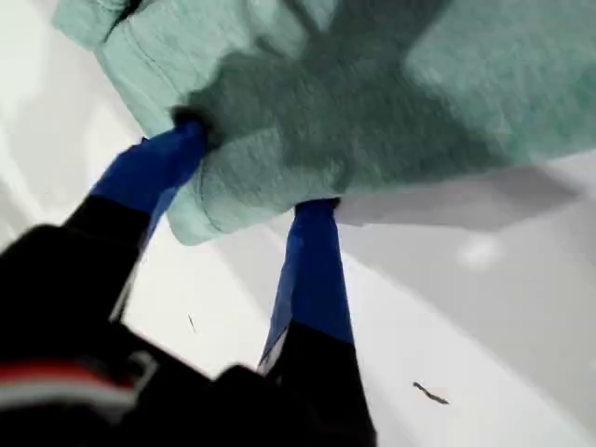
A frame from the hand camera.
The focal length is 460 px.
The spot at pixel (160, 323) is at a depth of 25.3 cm.
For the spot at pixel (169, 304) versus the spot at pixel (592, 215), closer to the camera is the spot at pixel (592, 215).
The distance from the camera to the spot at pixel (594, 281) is 11.4 cm.
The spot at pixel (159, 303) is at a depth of 24.1 cm.
